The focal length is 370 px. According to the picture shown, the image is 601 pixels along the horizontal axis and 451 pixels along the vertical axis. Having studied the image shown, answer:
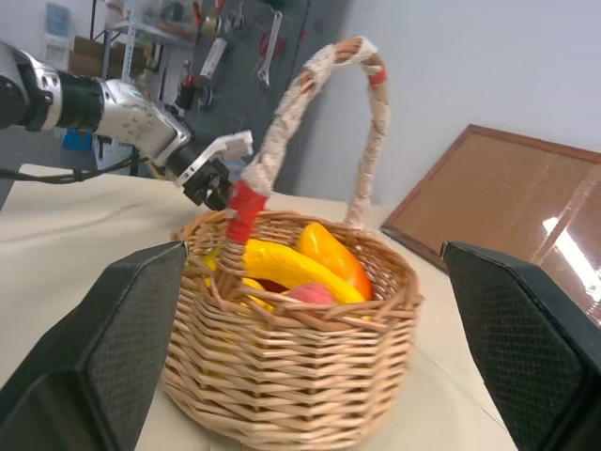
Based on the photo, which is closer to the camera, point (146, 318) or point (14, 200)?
point (146, 318)

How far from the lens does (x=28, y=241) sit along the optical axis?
38.5cm

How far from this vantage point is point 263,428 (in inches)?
8.59

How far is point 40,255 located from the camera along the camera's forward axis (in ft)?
1.210

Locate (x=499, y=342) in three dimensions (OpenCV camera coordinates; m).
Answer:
(0.041, 0.024, 0.075)

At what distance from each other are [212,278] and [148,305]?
134 millimetres

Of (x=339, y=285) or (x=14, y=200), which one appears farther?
(x=14, y=200)

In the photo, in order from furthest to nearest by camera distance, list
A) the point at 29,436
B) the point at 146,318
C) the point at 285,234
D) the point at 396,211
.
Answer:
1. the point at 396,211
2. the point at 285,234
3. the point at 146,318
4. the point at 29,436

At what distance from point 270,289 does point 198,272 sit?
0.120m

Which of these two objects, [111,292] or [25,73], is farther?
[25,73]

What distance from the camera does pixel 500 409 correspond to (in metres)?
0.075

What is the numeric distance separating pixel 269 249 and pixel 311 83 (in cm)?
16.2

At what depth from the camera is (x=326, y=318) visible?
0.664ft

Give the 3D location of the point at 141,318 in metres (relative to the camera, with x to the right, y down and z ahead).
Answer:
(-0.030, 0.018, 0.071)

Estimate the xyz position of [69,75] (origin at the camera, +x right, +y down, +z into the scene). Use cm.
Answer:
(-21.6, -14.3, 35.0)

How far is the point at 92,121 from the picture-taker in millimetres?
368

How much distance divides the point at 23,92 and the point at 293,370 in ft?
1.048

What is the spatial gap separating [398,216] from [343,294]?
0.531 metres

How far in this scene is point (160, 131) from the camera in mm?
420

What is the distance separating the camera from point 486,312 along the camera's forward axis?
79 mm

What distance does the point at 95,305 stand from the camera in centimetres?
6.3

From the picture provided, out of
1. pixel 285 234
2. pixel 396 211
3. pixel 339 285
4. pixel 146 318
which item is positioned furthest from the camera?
pixel 396 211

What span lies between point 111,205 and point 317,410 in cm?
41.9
